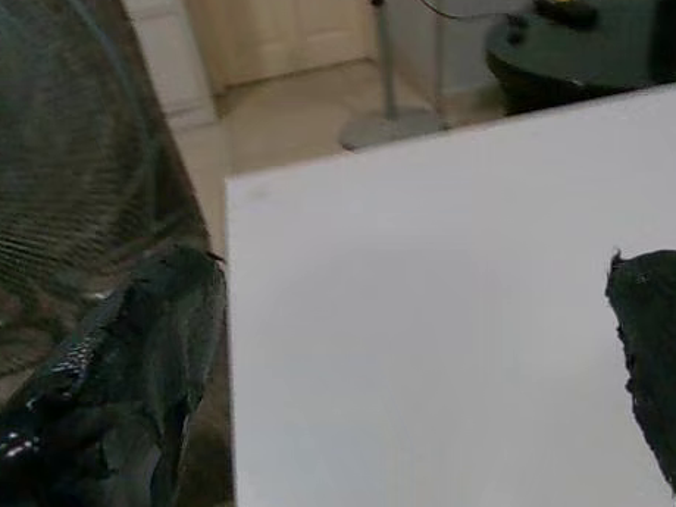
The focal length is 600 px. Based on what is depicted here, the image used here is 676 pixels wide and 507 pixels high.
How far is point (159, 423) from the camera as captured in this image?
0.08 meters

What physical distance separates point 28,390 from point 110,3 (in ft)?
2.62

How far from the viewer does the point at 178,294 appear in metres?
0.08

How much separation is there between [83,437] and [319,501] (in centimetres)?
18.6

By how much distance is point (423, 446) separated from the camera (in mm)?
241

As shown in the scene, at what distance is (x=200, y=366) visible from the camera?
0.09m

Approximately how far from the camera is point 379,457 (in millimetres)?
241

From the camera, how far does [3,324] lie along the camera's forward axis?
2.273ft

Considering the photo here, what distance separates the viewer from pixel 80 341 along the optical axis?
7.1cm

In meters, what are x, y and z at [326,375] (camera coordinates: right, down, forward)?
(-0.004, 0.057, 0.282)

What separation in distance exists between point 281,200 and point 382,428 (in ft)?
0.64

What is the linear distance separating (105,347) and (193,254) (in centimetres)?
2.6

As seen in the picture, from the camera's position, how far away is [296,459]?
0.25 meters

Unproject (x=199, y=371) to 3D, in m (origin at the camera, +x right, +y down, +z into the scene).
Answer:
(-0.021, 0.018, 0.092)

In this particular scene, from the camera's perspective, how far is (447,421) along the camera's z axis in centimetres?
24.8

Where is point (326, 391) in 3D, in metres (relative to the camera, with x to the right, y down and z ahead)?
(-0.004, 0.063, 0.274)
